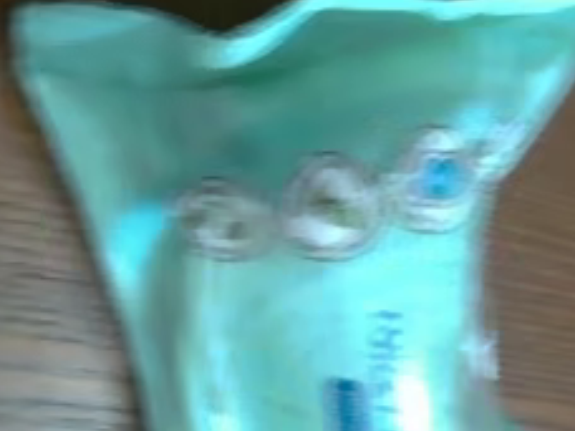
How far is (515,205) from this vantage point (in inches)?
7.56

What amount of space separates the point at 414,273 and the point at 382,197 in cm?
1.4

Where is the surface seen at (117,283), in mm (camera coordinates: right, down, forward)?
(-28, 11, 132)

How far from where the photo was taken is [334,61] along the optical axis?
122mm

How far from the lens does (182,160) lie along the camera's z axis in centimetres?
12.1

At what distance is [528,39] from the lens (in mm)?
130

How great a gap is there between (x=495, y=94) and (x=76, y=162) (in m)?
0.06

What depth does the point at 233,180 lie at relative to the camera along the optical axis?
0.12 m

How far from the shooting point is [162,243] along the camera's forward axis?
0.407ft

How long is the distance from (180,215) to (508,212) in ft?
0.32

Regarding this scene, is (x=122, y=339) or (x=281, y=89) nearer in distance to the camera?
(x=281, y=89)

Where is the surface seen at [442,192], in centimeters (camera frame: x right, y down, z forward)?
(2.2, -0.3, 12.4)

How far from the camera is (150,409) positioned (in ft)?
0.50

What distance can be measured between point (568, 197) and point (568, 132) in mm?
17

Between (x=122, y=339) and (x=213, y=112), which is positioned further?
(x=122, y=339)

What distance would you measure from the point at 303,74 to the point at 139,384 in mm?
67

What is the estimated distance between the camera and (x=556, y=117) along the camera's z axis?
0.19 meters

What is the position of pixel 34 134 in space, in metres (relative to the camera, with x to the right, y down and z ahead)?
(-0.040, -0.013, 0.125)

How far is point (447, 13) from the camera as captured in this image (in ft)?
0.40
